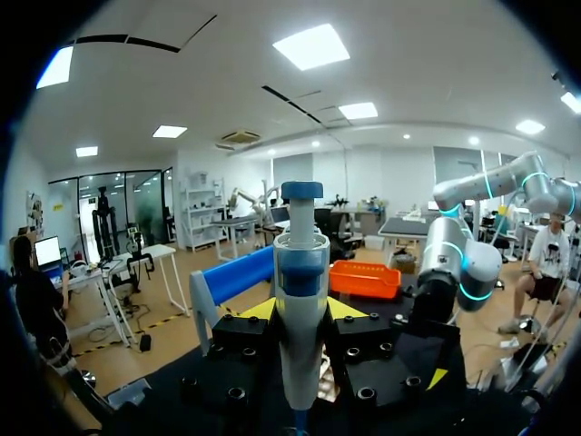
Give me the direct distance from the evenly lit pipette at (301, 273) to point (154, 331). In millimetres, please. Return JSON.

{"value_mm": 2116}

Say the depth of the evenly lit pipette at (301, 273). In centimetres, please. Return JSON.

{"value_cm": 7.3}

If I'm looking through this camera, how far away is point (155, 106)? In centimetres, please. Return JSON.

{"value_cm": 177.7}

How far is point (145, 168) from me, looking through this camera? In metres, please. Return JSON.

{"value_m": 4.185}

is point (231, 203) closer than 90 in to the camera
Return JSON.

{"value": false}

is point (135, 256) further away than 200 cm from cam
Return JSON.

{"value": false}

